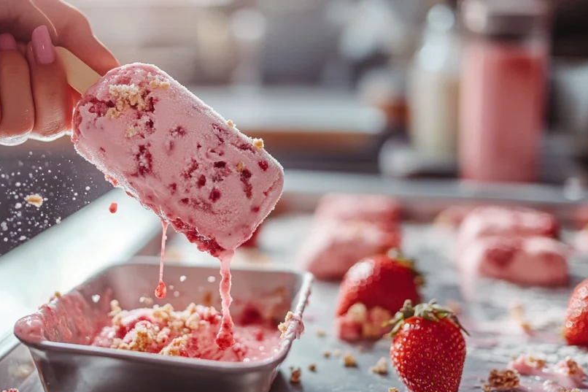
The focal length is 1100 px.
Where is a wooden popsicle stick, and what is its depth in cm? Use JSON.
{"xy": [77, 71], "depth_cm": 47.5}
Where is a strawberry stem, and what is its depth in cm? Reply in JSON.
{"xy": [423, 314], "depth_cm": 49.1}
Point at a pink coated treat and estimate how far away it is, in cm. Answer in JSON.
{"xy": [177, 156], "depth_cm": 46.0}
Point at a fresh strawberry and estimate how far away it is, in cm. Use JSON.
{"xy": [428, 352], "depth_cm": 48.2}
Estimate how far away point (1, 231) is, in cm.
50.4
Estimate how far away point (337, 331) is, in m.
0.568
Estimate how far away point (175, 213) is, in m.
0.466
